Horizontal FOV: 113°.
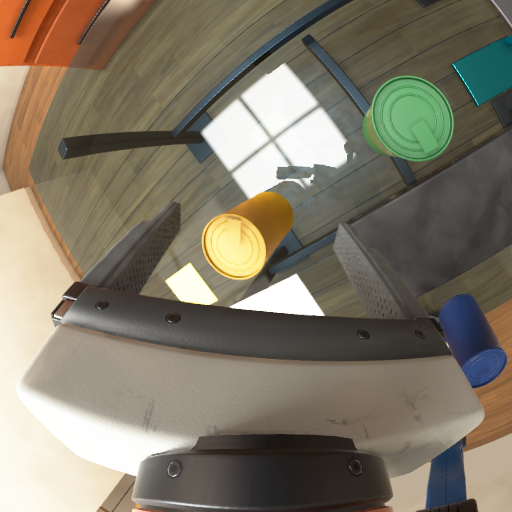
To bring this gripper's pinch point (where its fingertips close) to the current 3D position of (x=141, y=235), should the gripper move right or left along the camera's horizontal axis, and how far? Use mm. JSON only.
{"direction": "left", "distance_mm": 68}

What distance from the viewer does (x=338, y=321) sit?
7.9 cm

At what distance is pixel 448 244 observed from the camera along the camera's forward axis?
0.26 metres

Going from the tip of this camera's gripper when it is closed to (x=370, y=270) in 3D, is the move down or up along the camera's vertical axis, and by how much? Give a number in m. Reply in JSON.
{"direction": "down", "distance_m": 0.033}

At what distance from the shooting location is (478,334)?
0.21 metres

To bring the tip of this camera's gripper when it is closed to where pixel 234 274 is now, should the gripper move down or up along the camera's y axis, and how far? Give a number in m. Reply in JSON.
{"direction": "down", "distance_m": 0.043}

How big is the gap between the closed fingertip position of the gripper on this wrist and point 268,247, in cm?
4.1

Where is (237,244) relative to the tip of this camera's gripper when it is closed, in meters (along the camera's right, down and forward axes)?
(-0.021, 0.014, 0.040)

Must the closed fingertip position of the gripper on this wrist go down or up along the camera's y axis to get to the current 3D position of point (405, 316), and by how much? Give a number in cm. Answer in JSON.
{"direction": "down", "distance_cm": 5.2}

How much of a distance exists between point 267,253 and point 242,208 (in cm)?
5.2

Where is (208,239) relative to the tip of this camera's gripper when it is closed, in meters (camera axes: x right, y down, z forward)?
(-0.050, 0.008, 0.050)

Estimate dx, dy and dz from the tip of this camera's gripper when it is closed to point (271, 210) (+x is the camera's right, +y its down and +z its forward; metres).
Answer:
(0.014, -0.025, 0.071)

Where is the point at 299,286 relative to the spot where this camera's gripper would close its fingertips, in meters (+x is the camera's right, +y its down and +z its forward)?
(0.060, 0.069, 0.166)

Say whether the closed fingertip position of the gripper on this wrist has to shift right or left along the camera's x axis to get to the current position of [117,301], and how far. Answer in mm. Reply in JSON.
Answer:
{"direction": "left", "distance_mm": 47}

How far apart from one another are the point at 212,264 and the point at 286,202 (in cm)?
13.1

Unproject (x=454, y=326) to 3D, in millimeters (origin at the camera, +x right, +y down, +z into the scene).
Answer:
(257, 91, 259)

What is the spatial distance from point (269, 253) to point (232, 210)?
55mm

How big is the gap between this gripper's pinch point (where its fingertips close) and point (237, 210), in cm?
4.9

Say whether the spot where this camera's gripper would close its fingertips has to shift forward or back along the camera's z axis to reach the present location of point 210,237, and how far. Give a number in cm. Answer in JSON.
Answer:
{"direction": "forward", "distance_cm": 4.8}

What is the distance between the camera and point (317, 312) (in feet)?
1.25
